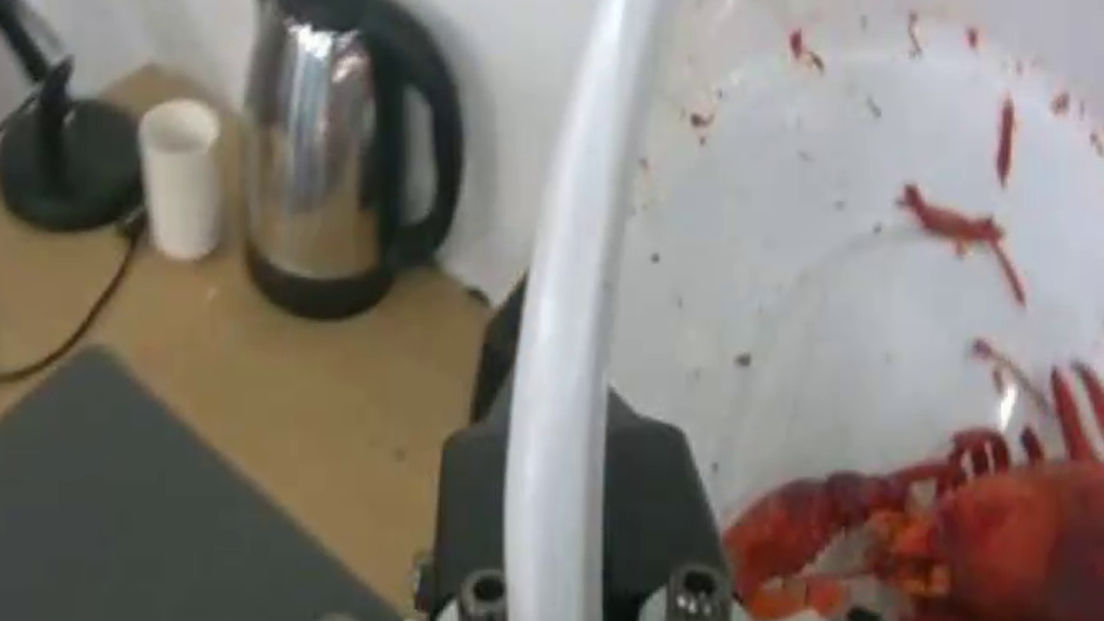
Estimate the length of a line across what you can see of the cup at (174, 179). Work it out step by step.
Physical size: about 6.9 cm
Edge pixels: (144, 180), (220, 179)
Size in pixels = sqrt((220 - 144)^2 + (180 - 179)^2) = 76 px
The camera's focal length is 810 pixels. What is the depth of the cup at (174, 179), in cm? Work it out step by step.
Distance from the camera = focal length * physical size / size in pixels = 810 * 6.9 / 76 = 73.5 cm
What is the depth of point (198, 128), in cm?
73.9
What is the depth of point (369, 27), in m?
0.64
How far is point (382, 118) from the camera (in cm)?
68.7
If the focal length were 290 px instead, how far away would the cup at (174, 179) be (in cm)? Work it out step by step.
Distance from the camera = focal length * physical size / size in pixels = 290 * 6.9 / 76 = 26.3 cm
